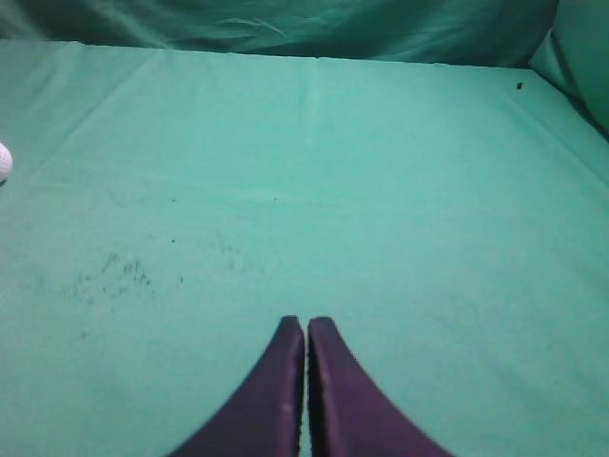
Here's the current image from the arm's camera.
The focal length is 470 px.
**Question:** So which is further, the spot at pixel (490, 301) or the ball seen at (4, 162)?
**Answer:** ball seen at (4, 162)

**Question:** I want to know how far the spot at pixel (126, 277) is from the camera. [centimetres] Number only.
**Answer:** 32.4

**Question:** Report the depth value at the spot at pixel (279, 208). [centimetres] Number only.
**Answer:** 39.1

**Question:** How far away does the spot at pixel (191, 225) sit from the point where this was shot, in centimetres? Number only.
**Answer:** 37.1

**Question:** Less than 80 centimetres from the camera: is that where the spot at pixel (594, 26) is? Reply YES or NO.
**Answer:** YES

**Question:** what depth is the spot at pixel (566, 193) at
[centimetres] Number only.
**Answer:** 41.7

